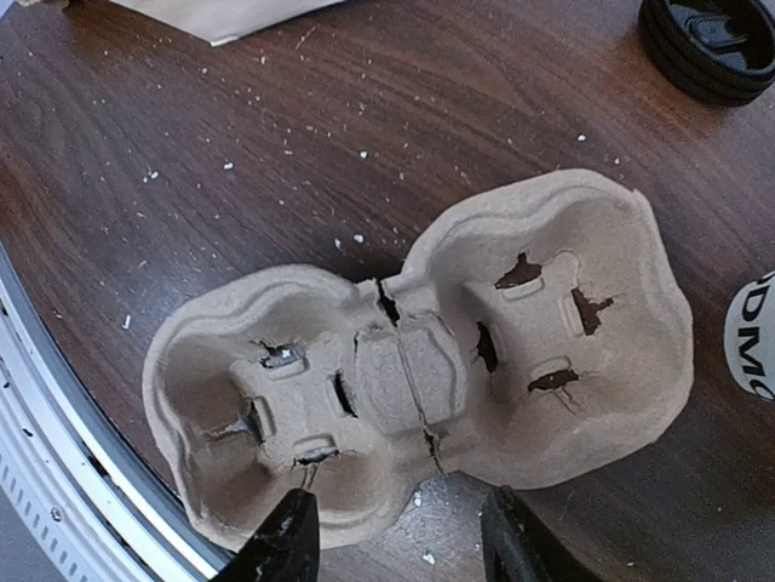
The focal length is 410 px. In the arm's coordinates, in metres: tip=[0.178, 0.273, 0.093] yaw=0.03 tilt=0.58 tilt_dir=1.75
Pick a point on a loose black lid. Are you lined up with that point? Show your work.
Loose black lid: at (707, 41)
Where the gripper would land: (410, 469)
Gap right in the image ~ 0.168 m
Gap up in the image ~ 0.192 m
Image right, in the arm's axes = (cos(yaw), sin(yaw)) = (cos(0.03), sin(0.03)) = (1.000, 0.030)
Image up, in the arm's axes = (-sin(yaw), cos(yaw)) = (-0.030, 1.000)
Move = gap right * image right + gap up * image up = 0.168 * (1.000, 0.030) + 0.192 * (-0.030, 1.000) = (0.162, 0.197) m
Goal = tip + move = (0.178, 0.273) + (0.162, 0.197) = (0.340, 0.470) m
Length of the move = sqrt(0.162**2 + 0.197**2) = 0.255 m
Lined up (within 0.02 m)? 0.255 >= 0.02, so no
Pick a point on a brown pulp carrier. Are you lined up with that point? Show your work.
Brown pulp carrier: at (424, 364)
Where the gripper would land: (410, 469)
Gap right in the image ~ 0.006 m
Gap up in the image ~ 0.036 m
Image right, in the arm's axes = (cos(yaw), sin(yaw)) = (cos(0.03), sin(0.03)) = (1.000, 0.030)
Image up, in the arm's axes = (-sin(yaw), cos(yaw)) = (-0.030, 1.000)
Move = gap right * image right + gap up * image up = 0.006 * (1.000, 0.030) + 0.036 * (-0.030, 1.000) = (0.005, 0.036) m
Goal = tip + move = (0.178, 0.273) + (0.005, 0.036) = (0.183, 0.309) m
Length of the move = sqrt(0.005**2 + 0.036**2) = 0.036 m
Lined up (within 0.02 m)? 0.036 >= 0.02, so no
